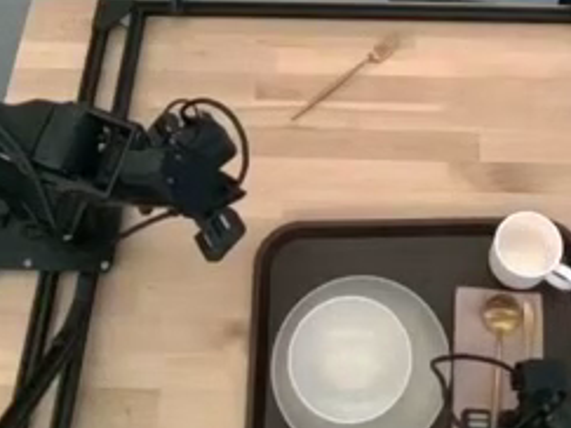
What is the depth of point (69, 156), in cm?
67.1
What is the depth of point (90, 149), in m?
0.69
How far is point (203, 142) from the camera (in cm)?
78.6
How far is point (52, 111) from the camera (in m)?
0.68
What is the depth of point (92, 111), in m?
0.70
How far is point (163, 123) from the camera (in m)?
0.85
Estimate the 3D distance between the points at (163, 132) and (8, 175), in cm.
19.7
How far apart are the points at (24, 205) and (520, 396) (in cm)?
62.0
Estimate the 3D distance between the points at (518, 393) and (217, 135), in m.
0.45
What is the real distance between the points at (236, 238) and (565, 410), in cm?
36.8
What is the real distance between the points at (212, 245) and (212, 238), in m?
0.007
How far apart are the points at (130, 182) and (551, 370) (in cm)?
51.6
